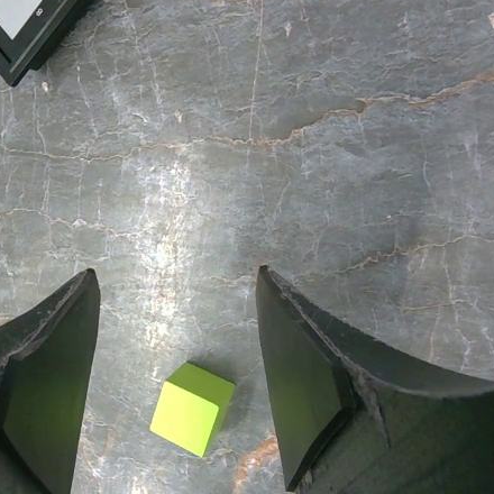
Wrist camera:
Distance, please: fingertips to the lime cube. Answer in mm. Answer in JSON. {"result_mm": 74}
